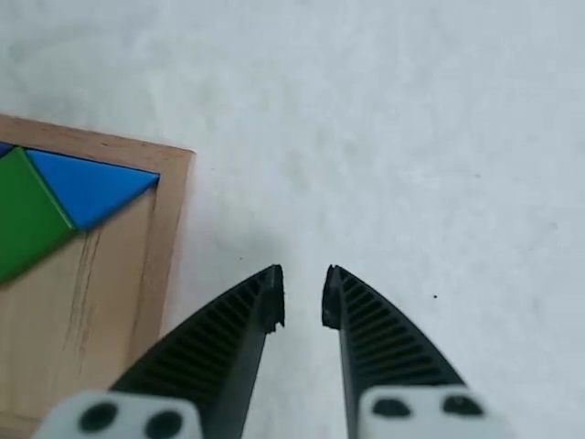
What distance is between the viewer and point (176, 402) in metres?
0.076

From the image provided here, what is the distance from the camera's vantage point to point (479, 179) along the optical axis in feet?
0.491

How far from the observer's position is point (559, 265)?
0.150 m

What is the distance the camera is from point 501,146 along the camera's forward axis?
5.88 inches

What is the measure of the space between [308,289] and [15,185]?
107mm

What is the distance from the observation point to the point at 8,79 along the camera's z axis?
0.151 meters

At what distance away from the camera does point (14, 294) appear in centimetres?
15.2

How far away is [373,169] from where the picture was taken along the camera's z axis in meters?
0.150

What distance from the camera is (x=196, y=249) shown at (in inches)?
5.90

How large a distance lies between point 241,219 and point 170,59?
2.49 inches

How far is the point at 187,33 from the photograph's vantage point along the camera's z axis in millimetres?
150

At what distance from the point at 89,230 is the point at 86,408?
91 millimetres

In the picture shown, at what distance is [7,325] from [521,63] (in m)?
0.210

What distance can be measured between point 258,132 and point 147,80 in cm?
4.4

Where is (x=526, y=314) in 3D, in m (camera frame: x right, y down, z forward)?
(0.081, 0.034, 0.150)

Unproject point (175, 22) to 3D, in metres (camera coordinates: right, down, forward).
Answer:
(-0.046, -0.071, 0.150)

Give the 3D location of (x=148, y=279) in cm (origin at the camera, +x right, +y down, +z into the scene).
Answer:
(-5.4, 2.1, 14.7)

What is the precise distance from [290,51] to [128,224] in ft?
0.281
